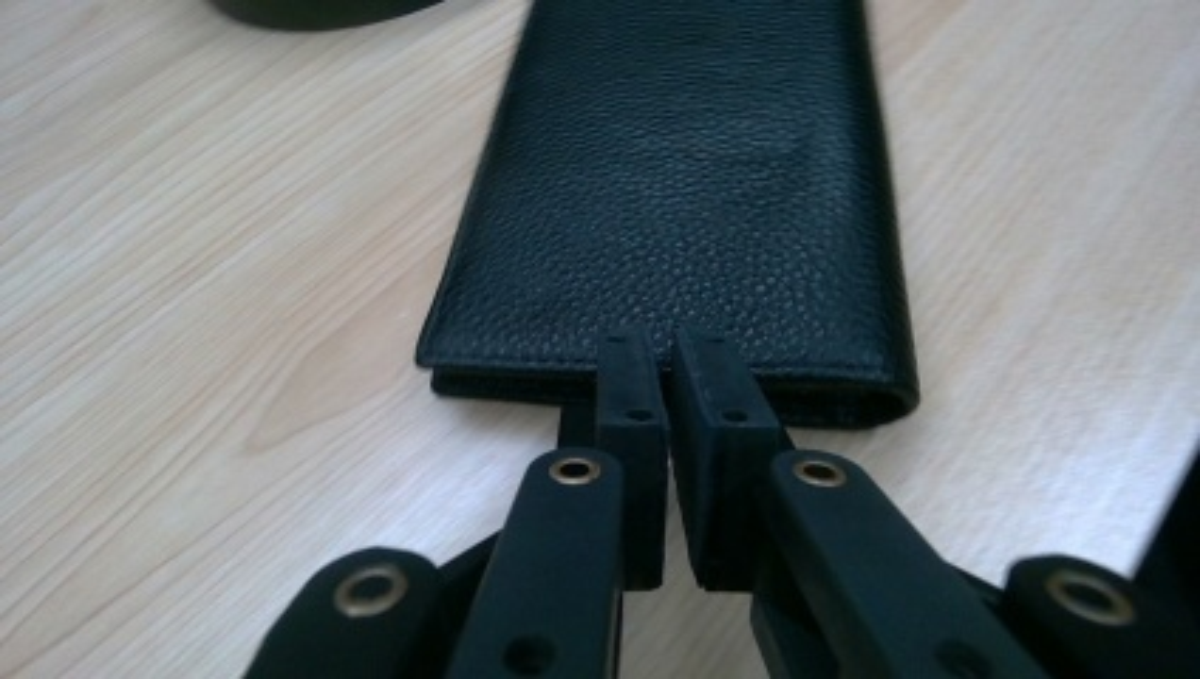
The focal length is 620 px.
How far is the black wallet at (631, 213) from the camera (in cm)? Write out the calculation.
Real span ~ 9.4 cm
Edges: (465, 213), (892, 213)
Apparent span = 892 - 465 = 427 px
Depth = focal length * real span / apparent span = 620 * 9.4 / 427 = 13.6 cm
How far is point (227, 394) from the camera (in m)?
0.140
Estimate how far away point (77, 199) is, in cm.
18.1
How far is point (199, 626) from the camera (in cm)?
11.3
